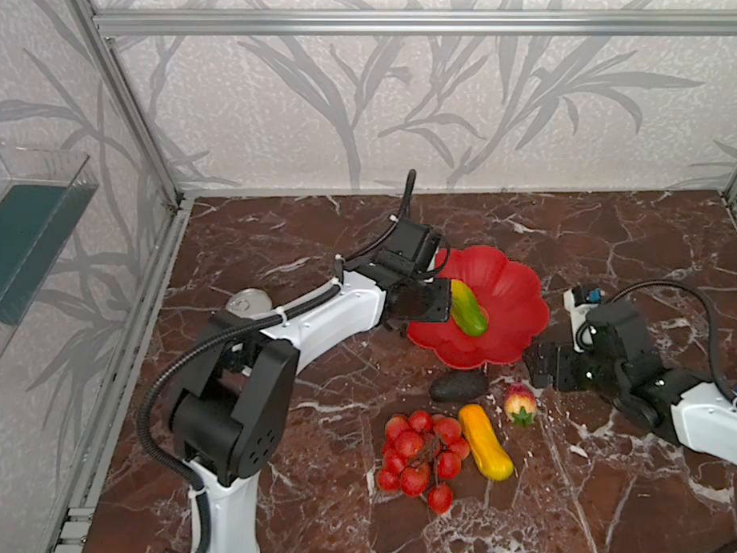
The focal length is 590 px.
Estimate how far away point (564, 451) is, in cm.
89.7
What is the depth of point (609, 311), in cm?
71.9
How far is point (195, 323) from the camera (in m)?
1.05
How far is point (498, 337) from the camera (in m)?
1.03
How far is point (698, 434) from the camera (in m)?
0.61
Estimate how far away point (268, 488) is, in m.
0.86
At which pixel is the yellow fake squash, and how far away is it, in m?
(494, 459), 0.845 m
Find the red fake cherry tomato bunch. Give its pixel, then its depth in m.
(423, 450), 0.807 m
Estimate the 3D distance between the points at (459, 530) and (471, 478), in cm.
7.3
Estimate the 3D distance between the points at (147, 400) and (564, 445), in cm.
63.7
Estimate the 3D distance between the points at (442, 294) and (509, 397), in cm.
19.5
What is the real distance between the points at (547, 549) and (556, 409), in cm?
20.8
